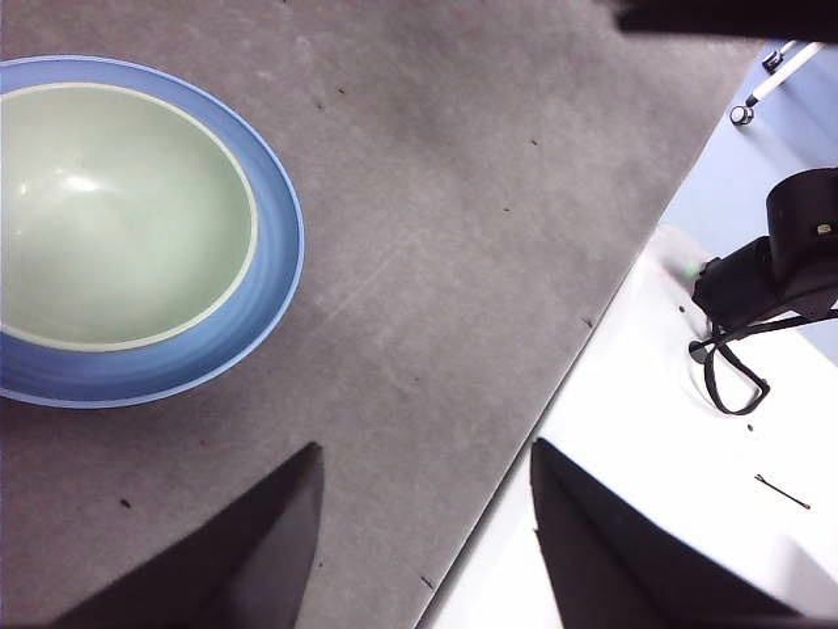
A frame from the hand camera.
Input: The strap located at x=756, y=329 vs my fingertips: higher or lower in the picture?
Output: higher
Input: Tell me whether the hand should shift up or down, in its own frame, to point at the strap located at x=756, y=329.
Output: down
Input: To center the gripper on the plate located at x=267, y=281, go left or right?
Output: left
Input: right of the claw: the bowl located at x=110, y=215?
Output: no
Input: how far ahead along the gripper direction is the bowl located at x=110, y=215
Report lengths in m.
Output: 0.207 m
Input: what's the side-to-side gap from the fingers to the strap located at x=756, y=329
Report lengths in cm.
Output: right by 24.9 cm
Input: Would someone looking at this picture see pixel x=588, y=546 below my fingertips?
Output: yes
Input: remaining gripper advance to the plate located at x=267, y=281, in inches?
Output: 7.7 in
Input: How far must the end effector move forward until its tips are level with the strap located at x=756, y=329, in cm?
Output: 32.0 cm
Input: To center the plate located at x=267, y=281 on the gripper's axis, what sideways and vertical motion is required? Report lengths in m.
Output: left by 0.086 m, down by 0.022 m
